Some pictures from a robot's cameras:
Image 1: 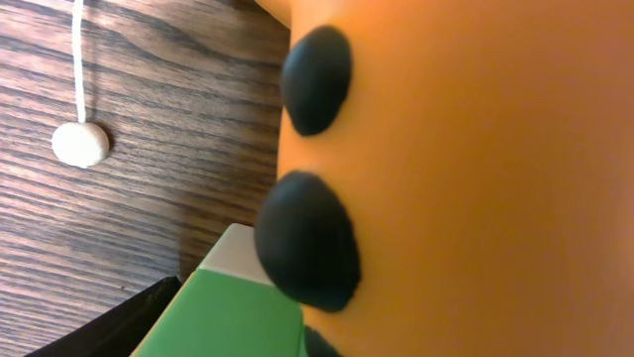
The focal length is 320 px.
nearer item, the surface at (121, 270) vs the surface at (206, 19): surface at (206, 19)
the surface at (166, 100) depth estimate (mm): 84
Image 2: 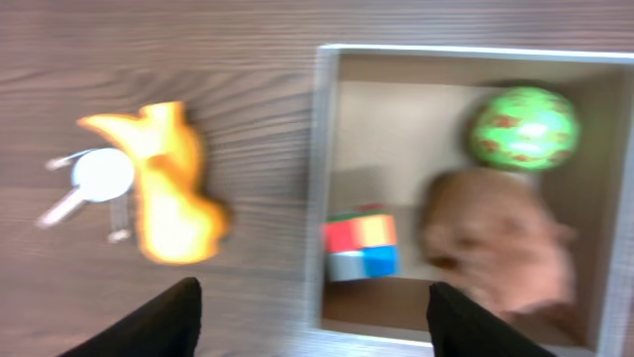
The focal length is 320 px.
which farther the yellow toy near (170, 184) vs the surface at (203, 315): surface at (203, 315)
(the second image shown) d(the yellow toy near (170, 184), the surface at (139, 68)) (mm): 139
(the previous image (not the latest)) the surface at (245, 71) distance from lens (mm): 81
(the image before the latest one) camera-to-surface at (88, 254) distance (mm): 99
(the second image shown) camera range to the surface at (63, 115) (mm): 327
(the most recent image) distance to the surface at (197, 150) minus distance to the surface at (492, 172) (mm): 48
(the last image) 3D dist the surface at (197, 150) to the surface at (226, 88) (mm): 69
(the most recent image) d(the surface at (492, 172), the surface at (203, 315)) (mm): 302
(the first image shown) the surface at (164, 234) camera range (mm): 95
